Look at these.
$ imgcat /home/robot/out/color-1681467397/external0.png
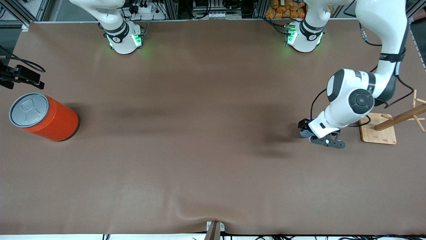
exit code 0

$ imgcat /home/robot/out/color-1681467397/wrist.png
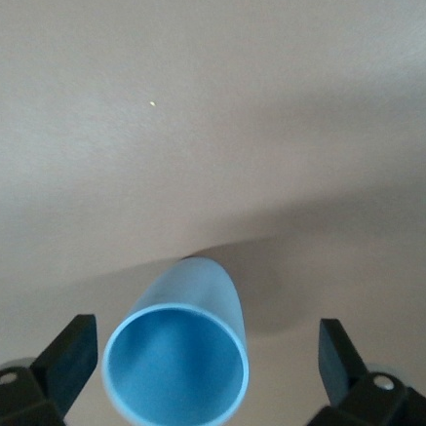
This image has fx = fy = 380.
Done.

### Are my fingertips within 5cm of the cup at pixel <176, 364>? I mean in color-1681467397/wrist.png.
Nope

